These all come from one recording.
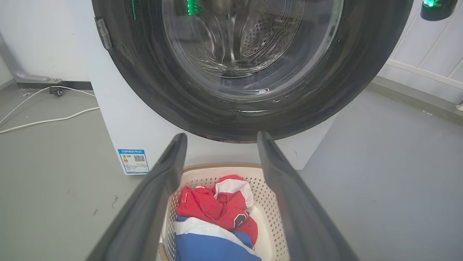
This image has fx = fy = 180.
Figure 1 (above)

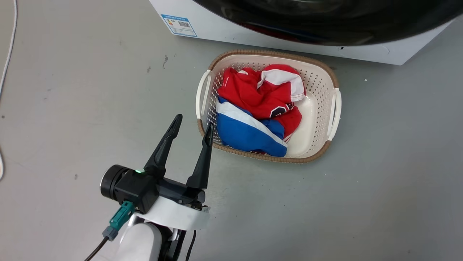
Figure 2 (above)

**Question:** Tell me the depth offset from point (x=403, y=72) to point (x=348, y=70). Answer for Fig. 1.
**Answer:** -111.0 cm

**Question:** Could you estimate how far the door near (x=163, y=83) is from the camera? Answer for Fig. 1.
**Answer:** 35.0 cm

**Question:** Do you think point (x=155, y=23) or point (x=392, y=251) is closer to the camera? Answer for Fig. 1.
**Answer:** point (x=155, y=23)

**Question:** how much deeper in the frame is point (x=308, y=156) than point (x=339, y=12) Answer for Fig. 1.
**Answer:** 29.7 cm

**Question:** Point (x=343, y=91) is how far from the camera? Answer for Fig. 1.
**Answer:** 37.6 cm

